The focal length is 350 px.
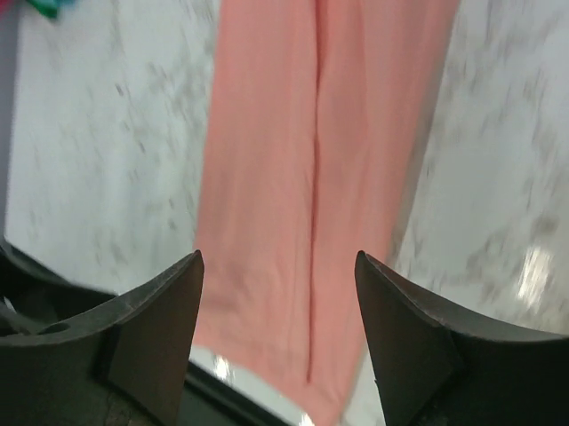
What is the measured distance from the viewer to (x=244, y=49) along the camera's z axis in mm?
315

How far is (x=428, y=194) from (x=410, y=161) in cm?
2.7

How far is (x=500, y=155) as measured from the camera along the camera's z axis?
8.62 inches

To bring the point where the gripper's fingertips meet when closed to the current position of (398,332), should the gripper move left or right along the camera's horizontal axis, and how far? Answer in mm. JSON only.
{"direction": "right", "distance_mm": 34}

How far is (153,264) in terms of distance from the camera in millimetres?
398

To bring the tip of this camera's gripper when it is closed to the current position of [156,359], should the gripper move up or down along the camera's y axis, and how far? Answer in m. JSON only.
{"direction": "down", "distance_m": 0.019}

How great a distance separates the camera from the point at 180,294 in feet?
0.379

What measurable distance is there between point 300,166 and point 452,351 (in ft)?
0.782

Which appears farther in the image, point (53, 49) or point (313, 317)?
point (53, 49)

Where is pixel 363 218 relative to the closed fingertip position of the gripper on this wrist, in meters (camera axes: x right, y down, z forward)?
(0.064, -0.017, 0.119)

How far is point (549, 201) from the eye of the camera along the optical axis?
20.7cm

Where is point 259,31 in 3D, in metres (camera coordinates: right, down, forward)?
(-0.021, -0.162, 0.306)

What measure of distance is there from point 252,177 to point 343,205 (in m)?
0.092

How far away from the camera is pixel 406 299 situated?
93 millimetres

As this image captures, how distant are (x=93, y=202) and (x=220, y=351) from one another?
26.1 centimetres

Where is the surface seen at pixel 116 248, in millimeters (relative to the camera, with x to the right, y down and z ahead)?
(-208, 44, 433)

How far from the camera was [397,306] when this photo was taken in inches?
3.77

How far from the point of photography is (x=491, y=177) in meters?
0.222

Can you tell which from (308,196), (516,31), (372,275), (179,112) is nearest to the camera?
(372,275)

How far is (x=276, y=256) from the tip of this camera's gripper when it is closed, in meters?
0.162

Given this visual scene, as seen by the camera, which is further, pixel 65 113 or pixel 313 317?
pixel 65 113

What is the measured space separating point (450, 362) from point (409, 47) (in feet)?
0.775

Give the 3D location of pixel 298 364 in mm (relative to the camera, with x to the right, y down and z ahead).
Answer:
(14, 133, 305)

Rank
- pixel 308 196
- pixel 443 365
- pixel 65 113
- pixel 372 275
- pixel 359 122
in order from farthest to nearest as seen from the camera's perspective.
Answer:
pixel 65 113, pixel 308 196, pixel 359 122, pixel 372 275, pixel 443 365

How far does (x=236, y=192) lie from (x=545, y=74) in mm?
244

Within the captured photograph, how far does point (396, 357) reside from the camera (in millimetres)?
97

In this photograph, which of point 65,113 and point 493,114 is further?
point 65,113
